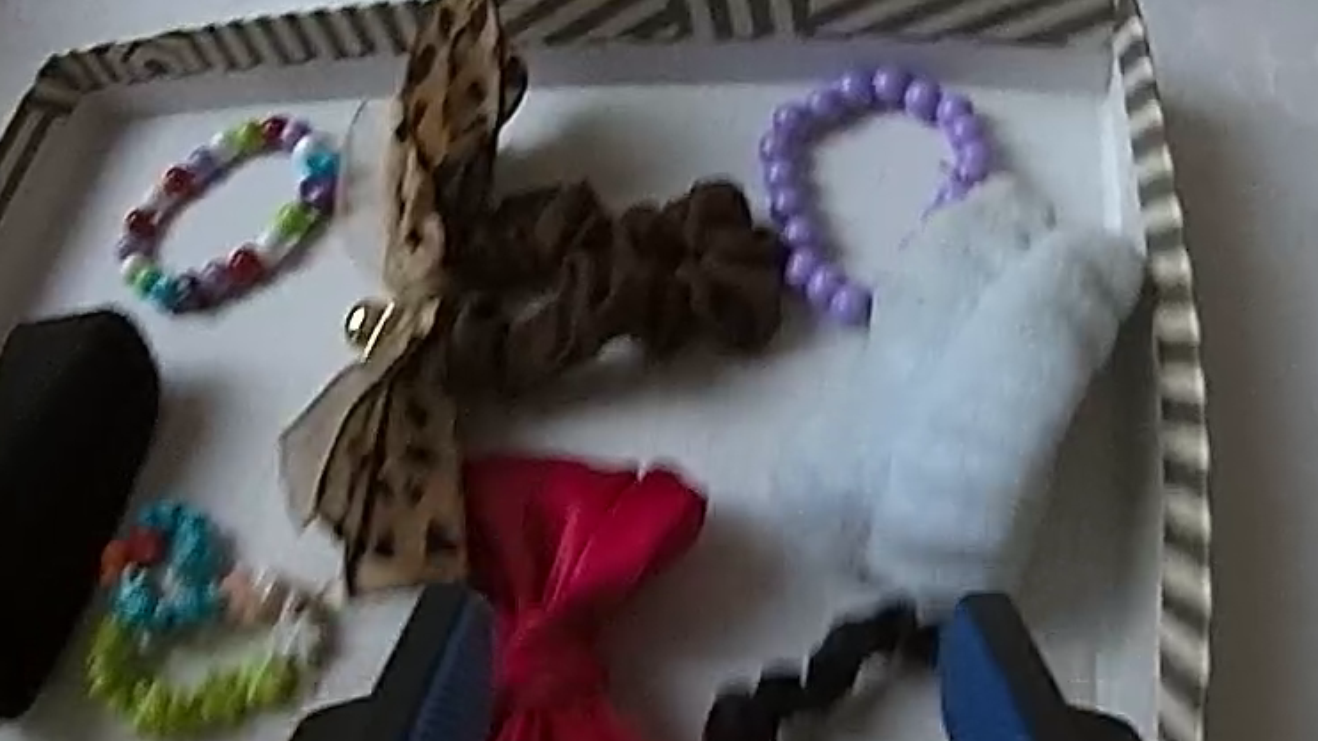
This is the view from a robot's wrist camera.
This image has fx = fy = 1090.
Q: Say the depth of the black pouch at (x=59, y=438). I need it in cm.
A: 22.9cm
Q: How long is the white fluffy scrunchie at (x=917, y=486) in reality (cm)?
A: 7.6cm
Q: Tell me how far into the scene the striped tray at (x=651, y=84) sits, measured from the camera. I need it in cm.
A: 28.4cm
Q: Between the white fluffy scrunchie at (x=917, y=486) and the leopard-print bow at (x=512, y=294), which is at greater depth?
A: The leopard-print bow
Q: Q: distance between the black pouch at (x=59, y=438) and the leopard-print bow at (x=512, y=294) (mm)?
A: 118mm
